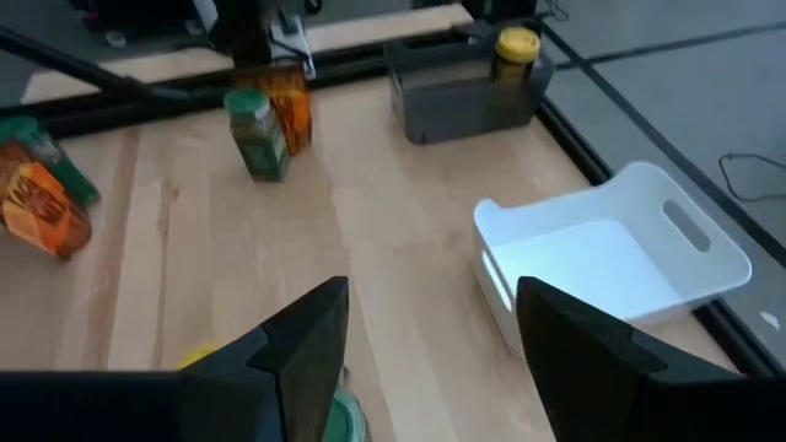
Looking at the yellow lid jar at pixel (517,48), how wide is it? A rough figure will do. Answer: 4 centimetres
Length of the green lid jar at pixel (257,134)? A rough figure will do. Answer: 11 centimetres
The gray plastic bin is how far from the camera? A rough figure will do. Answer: 46 centimetres
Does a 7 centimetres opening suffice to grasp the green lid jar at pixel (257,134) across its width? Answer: yes
